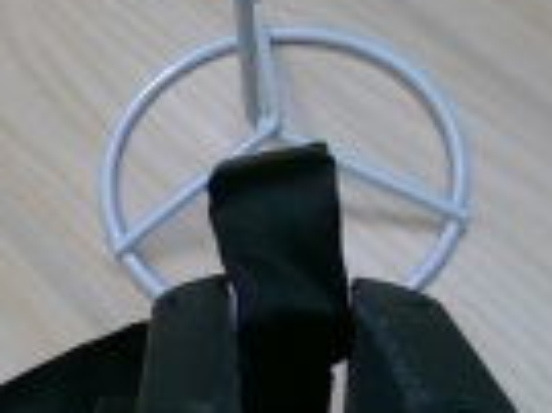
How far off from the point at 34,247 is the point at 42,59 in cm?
9.2

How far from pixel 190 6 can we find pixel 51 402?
28.9 centimetres

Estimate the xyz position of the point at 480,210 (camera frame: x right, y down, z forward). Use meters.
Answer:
(0.073, 0.002, 0.328)

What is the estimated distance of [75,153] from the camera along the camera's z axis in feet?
1.149

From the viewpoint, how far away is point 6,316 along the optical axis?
31.3 cm

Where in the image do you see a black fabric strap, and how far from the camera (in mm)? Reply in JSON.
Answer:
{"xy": [280, 288], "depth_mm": 100}

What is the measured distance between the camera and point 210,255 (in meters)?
0.324

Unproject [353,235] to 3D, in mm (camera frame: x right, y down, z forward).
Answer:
(27, 11, 326)

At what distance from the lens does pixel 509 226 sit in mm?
324

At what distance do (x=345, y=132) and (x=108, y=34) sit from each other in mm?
113

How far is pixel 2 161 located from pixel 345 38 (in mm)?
145

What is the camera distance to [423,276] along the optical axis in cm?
31.2

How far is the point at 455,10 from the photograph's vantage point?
0.379m

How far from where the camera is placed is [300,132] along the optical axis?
348mm

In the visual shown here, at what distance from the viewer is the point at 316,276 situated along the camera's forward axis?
101 millimetres
